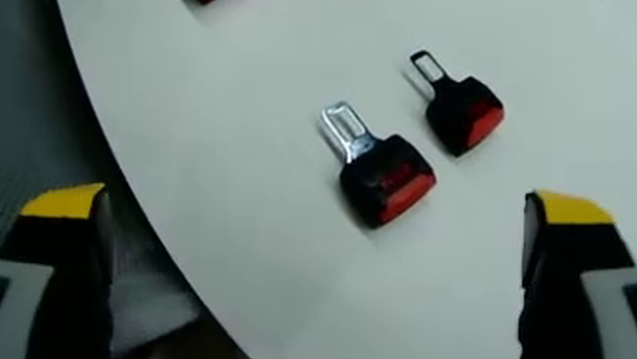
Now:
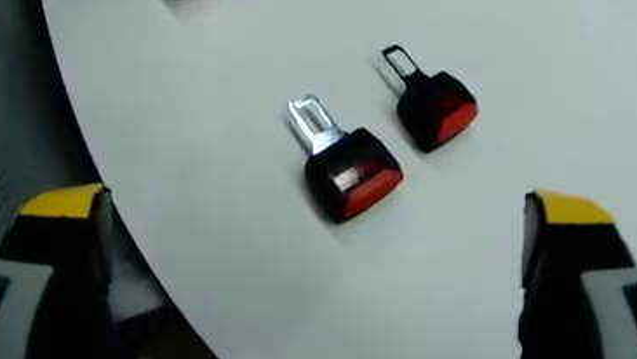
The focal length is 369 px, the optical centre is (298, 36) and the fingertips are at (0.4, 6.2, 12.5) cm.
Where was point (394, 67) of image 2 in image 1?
[422, 72]
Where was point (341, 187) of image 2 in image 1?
[378, 193]
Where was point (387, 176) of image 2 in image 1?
[421, 181]
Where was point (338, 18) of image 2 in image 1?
[364, 23]
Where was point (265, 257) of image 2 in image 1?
[301, 264]
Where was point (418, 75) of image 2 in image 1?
[446, 81]
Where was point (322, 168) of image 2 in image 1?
[358, 174]
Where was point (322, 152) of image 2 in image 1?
[357, 159]
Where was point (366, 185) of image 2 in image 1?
[402, 190]
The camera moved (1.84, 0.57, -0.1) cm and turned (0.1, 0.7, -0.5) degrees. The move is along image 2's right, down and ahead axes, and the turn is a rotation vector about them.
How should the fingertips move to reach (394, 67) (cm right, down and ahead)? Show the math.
In image 1: (422, 72)
Lens distortion: too large to triangulate
Depth ≈ 27.6 cm
Right of the camera ≈ 7.4 cm
Down from the camera ≈ 2.3 cm
From the fingertips = (right, down, depth) − fingertips = (7.4, 2.3, 27.6) − (0.4, 6.2, 12.5) = (7.0, -3.9, 15.1) cm
Between the fingers? no
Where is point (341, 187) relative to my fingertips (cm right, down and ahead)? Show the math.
In image 1: (378, 193)
Lens distortion: too large to triangulate
Depth ≈ 20.1 cm
Right of the camera ≈ 2.5 cm
Down from the camera ≈ 8.7 cm
From the fingertips = (right, down, depth) − fingertips = (2.5, 8.7, 20.1) − (0.4, 6.2, 12.5) = (2.1, 2.5, 7.6) cm
Between the fingers? no
